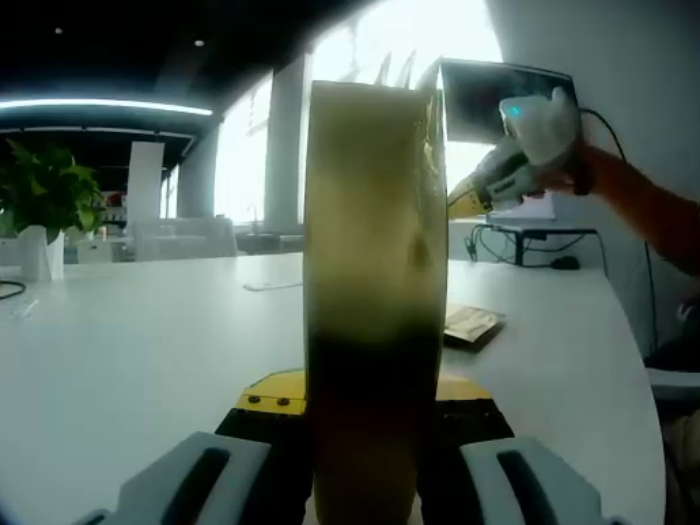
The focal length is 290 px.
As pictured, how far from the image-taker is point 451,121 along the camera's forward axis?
3.273 ft

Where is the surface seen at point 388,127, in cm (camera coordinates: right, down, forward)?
(1.0, -3.6, 7.1)

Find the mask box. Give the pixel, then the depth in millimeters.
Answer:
(374,299), 73 millimeters

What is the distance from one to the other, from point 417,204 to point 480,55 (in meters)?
2.122

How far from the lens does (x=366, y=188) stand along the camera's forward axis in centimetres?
7.2

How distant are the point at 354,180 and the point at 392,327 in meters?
0.039

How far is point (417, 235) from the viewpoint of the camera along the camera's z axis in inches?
2.81

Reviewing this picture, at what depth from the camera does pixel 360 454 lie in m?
0.074

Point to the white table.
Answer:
[116,367]

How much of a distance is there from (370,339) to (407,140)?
0.175 feet

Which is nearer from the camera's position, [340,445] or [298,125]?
[340,445]

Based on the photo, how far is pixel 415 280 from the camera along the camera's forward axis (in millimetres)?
72

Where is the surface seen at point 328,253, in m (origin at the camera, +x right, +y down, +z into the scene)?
(-0.005, -0.002, 0.072)

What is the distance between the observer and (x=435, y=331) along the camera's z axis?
2.89 inches

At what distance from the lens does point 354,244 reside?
7.3 cm

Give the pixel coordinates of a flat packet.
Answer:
(472, 327)

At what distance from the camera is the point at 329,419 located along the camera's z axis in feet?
0.242

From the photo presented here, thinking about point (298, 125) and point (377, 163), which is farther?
point (298, 125)

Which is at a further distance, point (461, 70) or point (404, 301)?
point (461, 70)

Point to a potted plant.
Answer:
(41,197)

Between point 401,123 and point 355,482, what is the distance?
0.110 m
